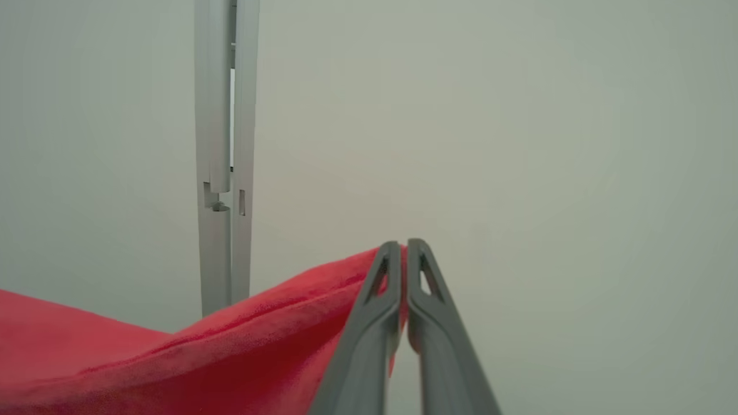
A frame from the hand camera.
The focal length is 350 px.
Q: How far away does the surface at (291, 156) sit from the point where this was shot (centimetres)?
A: 43.9 centimeters
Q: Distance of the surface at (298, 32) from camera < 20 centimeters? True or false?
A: false
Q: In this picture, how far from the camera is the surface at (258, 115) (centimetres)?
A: 43.7 centimeters
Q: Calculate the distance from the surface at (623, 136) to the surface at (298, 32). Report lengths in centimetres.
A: 37.8 centimeters
